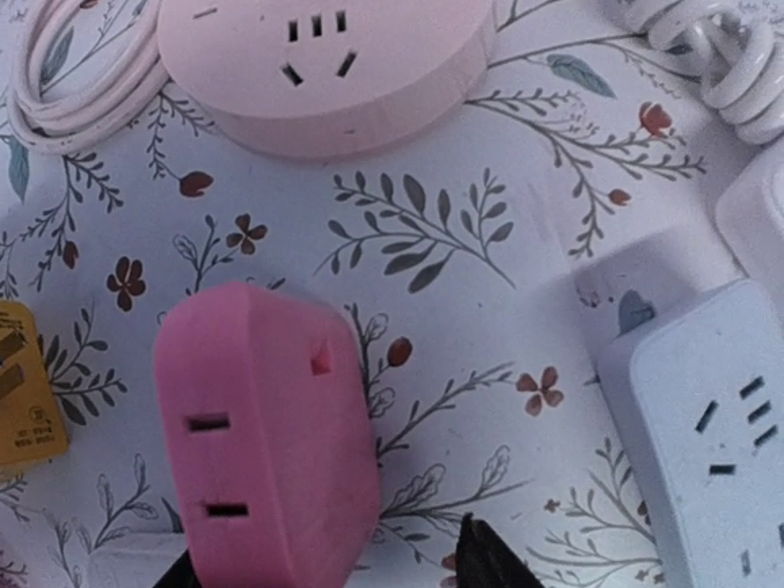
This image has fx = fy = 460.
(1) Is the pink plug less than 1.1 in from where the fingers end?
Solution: no
